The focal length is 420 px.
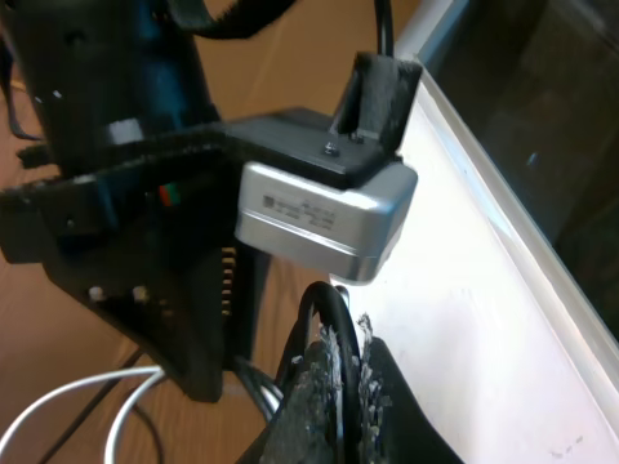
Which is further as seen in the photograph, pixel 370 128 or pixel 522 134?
pixel 522 134

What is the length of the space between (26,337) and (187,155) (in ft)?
1.709

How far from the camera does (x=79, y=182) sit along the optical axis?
0.110m

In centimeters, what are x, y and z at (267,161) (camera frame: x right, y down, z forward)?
(-1.1, -1.8, 11.0)

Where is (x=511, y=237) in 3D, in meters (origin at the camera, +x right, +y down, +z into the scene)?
(0.242, 0.007, 0.483)

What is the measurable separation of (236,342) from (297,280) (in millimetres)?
613

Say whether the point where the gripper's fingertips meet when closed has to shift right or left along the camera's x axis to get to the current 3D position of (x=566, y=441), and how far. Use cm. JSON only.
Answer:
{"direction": "right", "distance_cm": 22.6}

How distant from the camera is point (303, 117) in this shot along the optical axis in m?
0.134

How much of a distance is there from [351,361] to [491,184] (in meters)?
0.530

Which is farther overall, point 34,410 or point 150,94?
point 34,410

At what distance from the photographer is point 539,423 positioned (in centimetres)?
38.6

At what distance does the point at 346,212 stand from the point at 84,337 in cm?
55.6

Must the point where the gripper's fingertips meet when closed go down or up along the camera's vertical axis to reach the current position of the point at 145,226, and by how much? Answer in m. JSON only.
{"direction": "up", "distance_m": 0.036}

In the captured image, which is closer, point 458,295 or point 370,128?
point 370,128

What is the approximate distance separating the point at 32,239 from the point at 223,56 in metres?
0.754

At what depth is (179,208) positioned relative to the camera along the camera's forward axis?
5.20 inches

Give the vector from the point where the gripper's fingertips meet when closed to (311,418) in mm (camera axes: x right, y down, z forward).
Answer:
(-7, -7, -32)

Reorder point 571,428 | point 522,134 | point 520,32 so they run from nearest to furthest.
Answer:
point 571,428, point 520,32, point 522,134

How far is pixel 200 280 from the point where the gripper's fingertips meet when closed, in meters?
0.065

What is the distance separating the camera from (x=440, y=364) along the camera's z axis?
1.704 ft

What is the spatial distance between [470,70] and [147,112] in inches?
32.47

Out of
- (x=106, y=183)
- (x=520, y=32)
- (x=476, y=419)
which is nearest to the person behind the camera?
(x=106, y=183)

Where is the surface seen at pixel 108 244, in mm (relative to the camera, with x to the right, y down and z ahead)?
(-61, 4, 132)

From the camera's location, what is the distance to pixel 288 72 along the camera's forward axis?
82.6 cm

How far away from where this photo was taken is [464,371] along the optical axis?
48.2 centimetres

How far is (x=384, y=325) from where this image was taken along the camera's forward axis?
0.645 meters

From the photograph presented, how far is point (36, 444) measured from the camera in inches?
18.10
